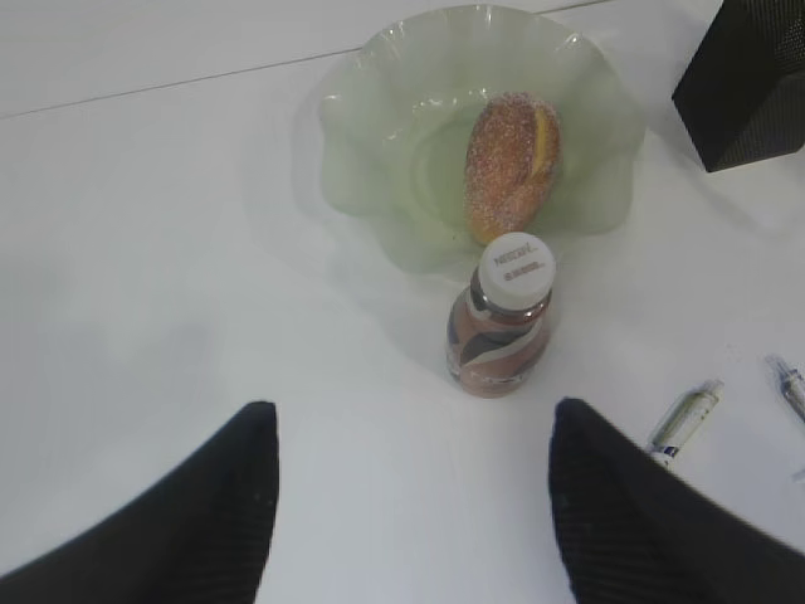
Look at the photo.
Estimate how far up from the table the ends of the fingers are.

The drop is 283mm.

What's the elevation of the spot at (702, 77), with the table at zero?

Its height is 45mm.

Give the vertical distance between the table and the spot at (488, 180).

It's 56mm up.

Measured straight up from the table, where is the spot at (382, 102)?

Its height is 29mm.

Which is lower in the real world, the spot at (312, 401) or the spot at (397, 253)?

It's the spot at (312, 401).

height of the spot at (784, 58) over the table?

Its height is 108mm.

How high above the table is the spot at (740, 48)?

Its height is 89mm.

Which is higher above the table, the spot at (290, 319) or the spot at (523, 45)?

The spot at (523, 45) is higher.

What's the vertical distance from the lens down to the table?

It's 407mm up.

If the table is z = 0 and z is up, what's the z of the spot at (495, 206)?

It's 47mm up.

